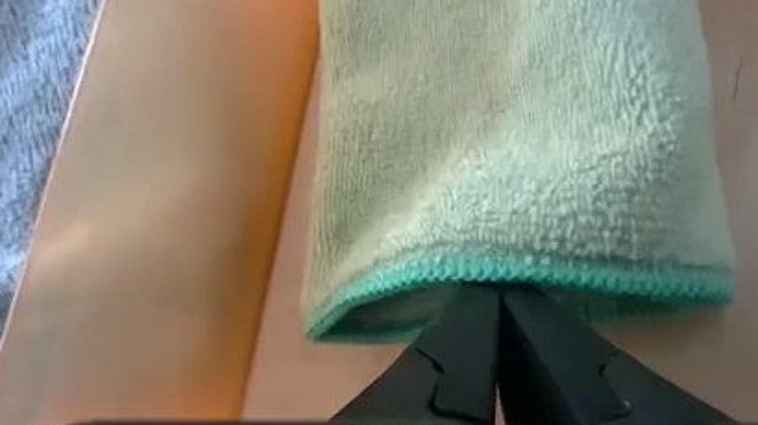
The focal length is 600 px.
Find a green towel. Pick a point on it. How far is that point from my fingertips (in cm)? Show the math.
Where the fingertips would meet: pixel (505, 304), depth ≈ 11.0 cm
Green towel: pixel (516, 165), depth ≈ 10.6 cm
Forward = object depth − fingertip depth = 10.6 − 11.0 = -0.4 cm
Right of the fingertips ≈ 0.2 cm
Down from the fingertips ≈ -2.5 cm
Straight-line distance = √(forward² + right² + down²) = √((-0.4)² + 0.2² + (-2.5)²) = 2.5 cm
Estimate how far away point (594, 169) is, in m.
0.10
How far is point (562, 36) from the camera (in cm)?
11.3
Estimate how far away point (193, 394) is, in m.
0.14
